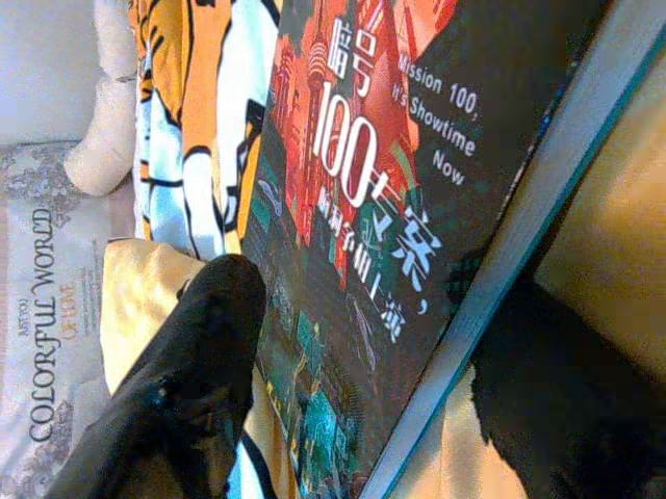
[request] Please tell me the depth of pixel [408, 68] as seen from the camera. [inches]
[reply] 3.2 in
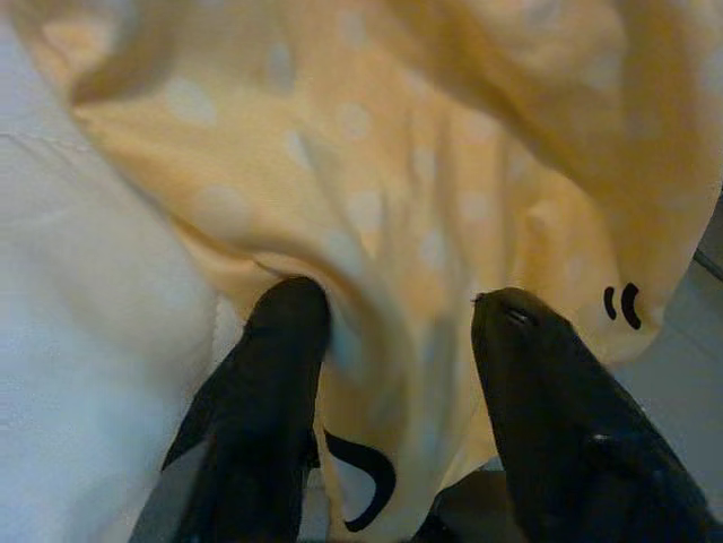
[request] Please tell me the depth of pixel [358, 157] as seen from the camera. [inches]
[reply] 4.8 in
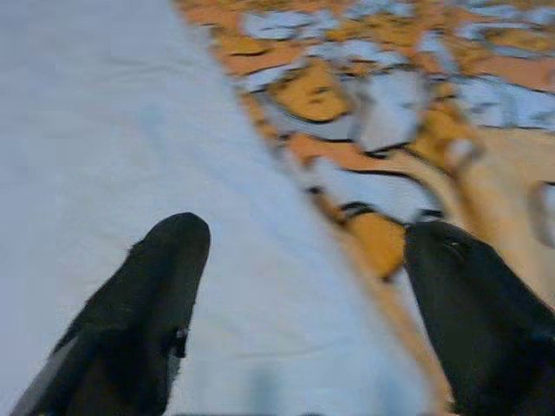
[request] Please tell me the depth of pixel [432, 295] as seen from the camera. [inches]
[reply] 3.4 in
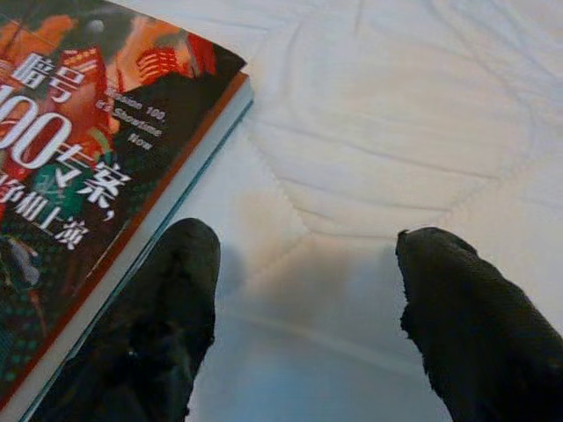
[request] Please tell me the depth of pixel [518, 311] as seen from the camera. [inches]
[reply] 2.5 in
